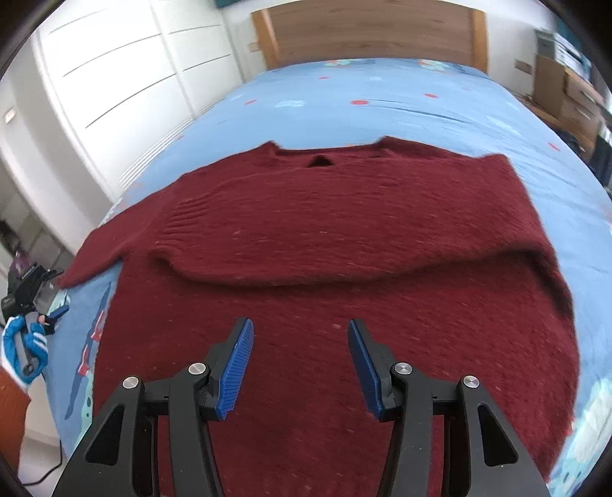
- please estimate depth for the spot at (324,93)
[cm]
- Around 53.8 centimetres.
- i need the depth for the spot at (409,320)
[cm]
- Close to 14.7 centimetres.
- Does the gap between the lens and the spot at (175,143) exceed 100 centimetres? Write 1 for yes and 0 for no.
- 0
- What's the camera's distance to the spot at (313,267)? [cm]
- Somewhere near 18.1 centimetres.
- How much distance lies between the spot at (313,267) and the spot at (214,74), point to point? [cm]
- 168.1 centimetres
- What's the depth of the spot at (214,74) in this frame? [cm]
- Looks like 113.6 centimetres.
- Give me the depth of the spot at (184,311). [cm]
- Roughly 19.3 centimetres from the viewpoint.
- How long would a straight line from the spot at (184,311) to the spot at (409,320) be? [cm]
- Approximately 18.6 centimetres.
